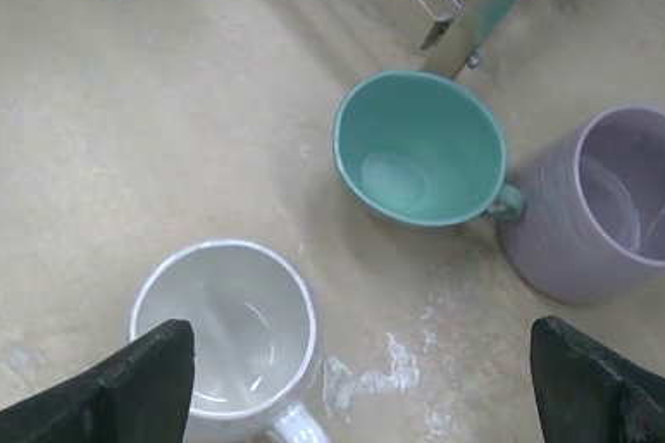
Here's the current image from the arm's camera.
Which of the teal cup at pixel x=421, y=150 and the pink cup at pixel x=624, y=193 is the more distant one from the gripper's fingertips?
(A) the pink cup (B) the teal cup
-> A
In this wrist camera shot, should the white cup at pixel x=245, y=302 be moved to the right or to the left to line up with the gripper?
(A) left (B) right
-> B
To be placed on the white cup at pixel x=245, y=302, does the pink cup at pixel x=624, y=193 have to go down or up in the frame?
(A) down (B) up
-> A
